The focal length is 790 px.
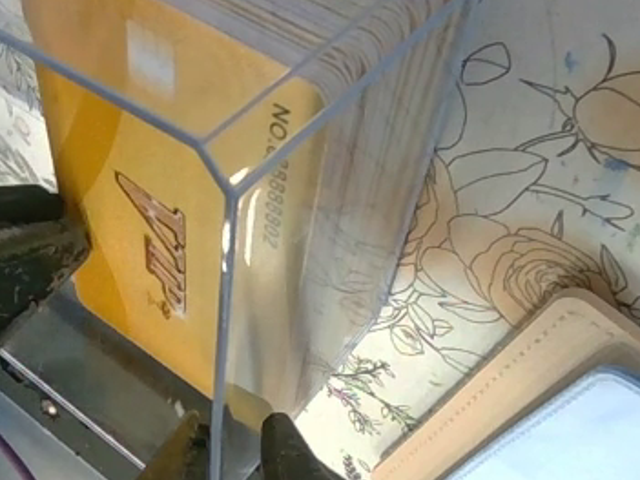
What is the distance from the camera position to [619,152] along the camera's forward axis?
12.8 centimetres

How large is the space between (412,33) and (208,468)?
71 mm

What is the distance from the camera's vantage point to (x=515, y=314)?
0.528 feet

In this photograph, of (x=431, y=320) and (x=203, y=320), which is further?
(x=431, y=320)

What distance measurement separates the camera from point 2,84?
0.735ft

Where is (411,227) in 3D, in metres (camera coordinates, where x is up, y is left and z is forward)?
(0.002, -0.018, 0.164)

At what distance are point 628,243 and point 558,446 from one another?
0.154 ft

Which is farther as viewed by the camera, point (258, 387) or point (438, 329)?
point (438, 329)

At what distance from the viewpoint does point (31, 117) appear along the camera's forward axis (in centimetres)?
22.8

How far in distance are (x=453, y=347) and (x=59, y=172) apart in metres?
0.092

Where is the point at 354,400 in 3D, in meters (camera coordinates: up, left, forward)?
(-0.044, -0.009, 0.213)

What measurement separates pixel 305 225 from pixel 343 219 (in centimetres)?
1.2

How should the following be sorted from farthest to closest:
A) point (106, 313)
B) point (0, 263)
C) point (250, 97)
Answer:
point (106, 313) > point (0, 263) > point (250, 97)

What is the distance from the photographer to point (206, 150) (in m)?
0.108

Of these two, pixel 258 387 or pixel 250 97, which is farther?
pixel 258 387

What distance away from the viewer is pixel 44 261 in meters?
0.141

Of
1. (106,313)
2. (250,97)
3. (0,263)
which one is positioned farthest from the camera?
(106,313)

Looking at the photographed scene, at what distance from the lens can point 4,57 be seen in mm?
215

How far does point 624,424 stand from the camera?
0.480 ft

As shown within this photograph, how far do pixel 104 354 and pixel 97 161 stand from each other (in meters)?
0.184

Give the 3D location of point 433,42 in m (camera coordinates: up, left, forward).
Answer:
(0.029, -0.017, 0.125)

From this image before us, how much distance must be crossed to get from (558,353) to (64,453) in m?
0.327

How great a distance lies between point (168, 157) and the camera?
0.399 feet
